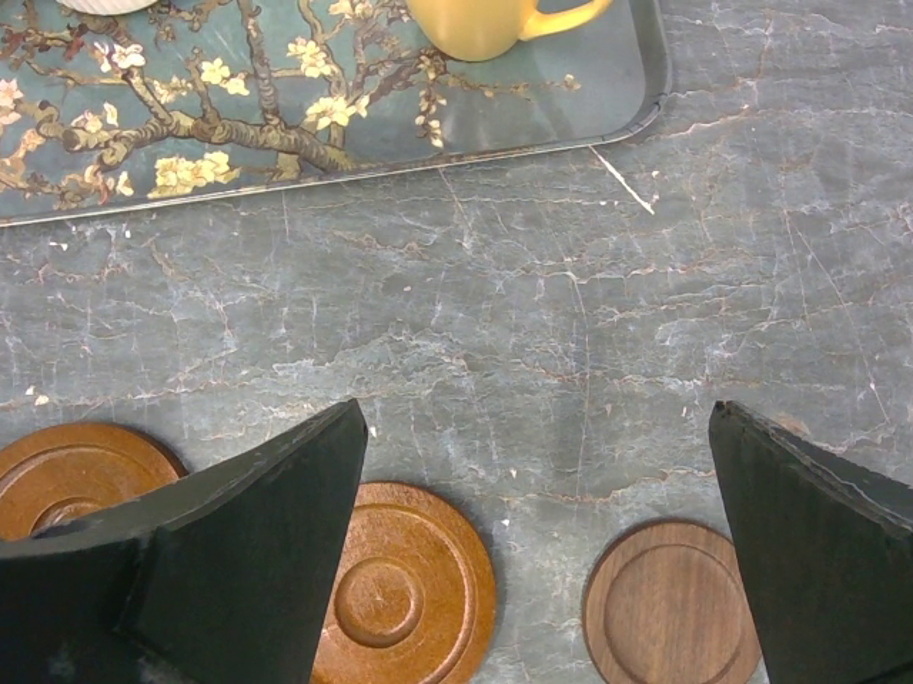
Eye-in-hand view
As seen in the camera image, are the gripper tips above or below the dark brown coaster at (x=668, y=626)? The gripper tips appear above the dark brown coaster at (x=668, y=626) in the camera image.
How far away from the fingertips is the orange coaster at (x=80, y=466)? Close to 0.257 m.
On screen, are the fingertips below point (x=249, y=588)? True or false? False.
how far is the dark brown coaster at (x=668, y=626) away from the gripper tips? 0.197 m, roughly.
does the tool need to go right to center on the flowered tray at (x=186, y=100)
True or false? false
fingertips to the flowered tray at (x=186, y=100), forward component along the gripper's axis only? Looks like 0.223 m.
